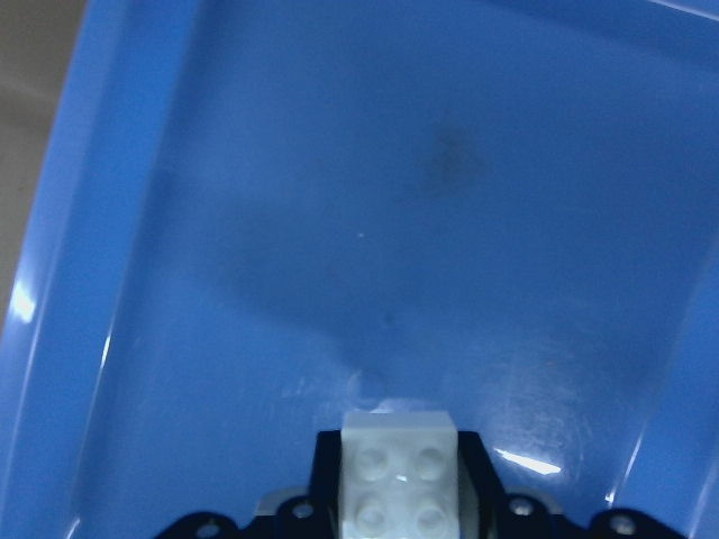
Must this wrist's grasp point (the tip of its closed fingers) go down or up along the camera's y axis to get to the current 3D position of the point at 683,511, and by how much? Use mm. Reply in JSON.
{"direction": "down", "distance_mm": 29}

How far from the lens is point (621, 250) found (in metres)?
0.197

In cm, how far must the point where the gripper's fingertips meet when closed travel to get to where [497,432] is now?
6.2

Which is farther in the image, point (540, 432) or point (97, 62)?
point (540, 432)

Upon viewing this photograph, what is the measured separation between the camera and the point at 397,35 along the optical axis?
19.3cm

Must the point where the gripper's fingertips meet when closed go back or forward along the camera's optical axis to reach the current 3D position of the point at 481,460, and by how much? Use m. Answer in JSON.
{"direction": "back", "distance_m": 0.023}

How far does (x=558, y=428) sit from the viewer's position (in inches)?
8.08

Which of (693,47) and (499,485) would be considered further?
(693,47)

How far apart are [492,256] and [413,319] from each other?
0.039m

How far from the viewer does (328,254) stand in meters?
0.203

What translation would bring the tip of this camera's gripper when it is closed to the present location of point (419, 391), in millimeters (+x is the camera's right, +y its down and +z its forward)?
(10, -10, 46)

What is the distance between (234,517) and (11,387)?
3.91 inches

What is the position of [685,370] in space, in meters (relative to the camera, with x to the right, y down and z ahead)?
(0.122, 0.038, 0.196)

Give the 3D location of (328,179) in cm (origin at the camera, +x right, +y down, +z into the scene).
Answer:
(-1.4, -3.5, 20.0)

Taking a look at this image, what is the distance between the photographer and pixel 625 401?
0.203 meters

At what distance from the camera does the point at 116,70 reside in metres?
0.184

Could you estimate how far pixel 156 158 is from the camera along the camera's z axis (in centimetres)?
20.3

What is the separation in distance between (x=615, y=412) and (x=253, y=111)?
0.601 feet

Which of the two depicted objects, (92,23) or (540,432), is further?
(540,432)

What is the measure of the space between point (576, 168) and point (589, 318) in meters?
0.057

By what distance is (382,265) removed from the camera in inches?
7.96

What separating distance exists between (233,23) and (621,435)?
219mm

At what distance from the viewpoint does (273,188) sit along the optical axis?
0.662 feet

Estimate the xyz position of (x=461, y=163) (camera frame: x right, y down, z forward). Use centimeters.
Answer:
(3.7, -4.0, 19.7)

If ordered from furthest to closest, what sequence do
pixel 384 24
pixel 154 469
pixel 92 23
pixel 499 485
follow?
pixel 154 469, pixel 384 24, pixel 92 23, pixel 499 485

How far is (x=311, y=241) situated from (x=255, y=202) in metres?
0.027

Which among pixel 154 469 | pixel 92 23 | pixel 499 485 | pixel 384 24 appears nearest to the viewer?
pixel 499 485
